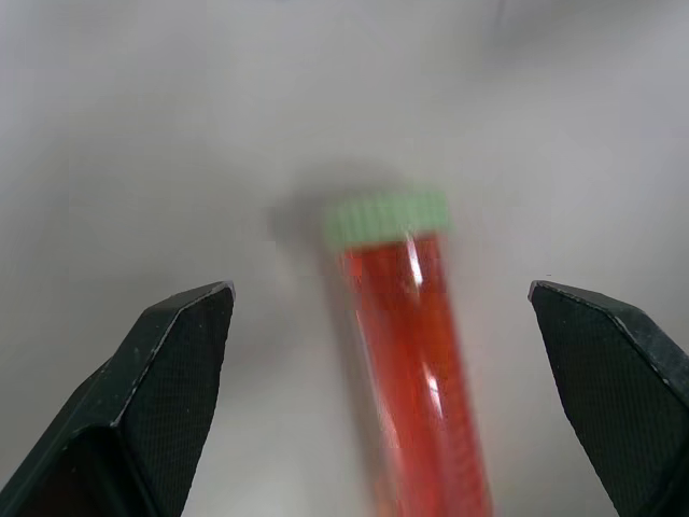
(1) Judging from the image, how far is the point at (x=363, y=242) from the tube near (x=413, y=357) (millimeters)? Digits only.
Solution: 36
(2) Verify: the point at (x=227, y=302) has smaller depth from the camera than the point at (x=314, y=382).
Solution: Yep.
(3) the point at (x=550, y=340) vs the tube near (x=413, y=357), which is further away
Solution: tube near (x=413, y=357)
